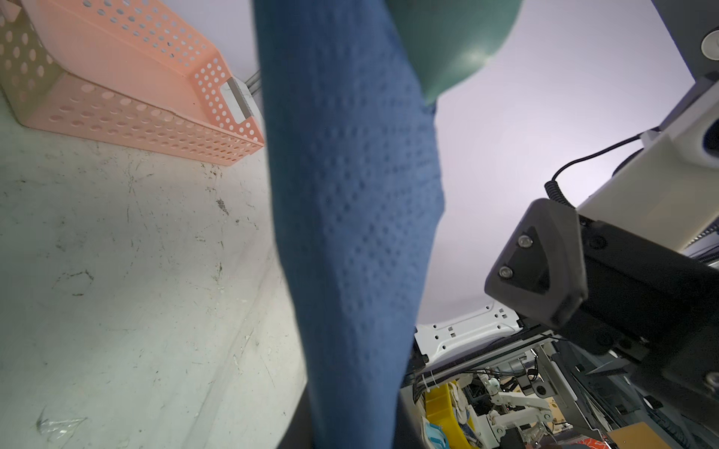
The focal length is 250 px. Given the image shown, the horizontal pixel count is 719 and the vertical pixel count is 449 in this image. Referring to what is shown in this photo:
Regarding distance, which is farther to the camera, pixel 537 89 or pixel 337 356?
pixel 537 89

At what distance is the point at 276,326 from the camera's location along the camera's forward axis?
387 mm

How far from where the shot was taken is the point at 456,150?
0.710 m

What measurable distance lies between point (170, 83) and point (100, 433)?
466mm

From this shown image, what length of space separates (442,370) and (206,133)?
1.759 feet

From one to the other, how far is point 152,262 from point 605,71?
0.969 meters

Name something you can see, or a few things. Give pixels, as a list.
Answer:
- napkin (350, 233)
- pink basket (116, 78)
- spoon bowl (455, 38)

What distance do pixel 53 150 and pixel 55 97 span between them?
5.3cm

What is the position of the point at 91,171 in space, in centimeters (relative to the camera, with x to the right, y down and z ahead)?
(-26.7, -4.7, 25.9)

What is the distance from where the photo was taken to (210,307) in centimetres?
30.4

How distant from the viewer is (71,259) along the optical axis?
0.211 m

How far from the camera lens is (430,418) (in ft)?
2.368

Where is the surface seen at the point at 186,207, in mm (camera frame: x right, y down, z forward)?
(-226, -17, 345)

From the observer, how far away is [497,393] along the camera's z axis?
1.080m

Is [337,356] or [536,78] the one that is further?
[536,78]

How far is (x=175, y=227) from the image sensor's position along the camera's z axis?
0.314 meters

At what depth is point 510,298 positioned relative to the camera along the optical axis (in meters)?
0.135

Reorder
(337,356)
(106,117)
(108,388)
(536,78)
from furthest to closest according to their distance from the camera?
(536,78)
(106,117)
(108,388)
(337,356)
